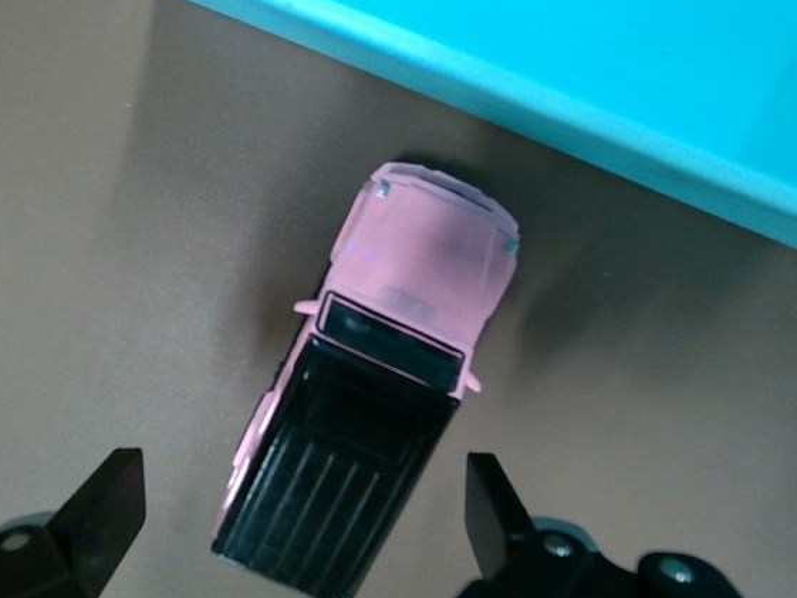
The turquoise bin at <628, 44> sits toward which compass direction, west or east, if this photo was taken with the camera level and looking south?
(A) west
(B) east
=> (A)
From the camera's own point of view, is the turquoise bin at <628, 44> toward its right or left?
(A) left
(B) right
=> (B)
